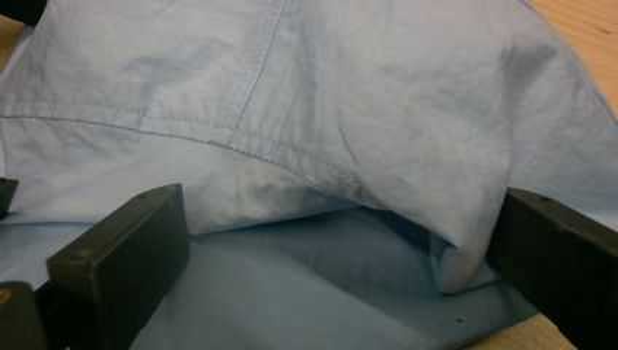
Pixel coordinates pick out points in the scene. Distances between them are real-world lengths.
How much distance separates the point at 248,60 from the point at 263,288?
0.219 ft

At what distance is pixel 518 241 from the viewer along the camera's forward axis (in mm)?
76

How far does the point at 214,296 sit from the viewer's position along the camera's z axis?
8.3 centimetres

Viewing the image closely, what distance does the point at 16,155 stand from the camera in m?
0.09

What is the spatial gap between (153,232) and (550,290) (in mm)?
88

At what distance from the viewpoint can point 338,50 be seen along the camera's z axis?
8.5 cm

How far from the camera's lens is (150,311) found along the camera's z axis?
6.9 cm

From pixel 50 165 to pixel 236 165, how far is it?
53 mm

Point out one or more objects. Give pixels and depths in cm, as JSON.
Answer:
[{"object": "shirt", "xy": [314, 110], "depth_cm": 8.3}]

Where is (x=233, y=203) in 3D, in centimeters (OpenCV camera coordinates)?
(-2.0, 0.8, 8.5)

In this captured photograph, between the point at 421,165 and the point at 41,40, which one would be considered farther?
the point at 41,40

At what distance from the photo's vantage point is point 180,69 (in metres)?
0.10

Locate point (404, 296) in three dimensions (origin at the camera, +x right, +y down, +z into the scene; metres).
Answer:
(0.026, 0.033, 0.086)

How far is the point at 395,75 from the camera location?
0.08m

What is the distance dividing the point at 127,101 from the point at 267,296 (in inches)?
2.72

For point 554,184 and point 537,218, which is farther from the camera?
point 554,184

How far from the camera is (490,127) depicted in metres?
0.08
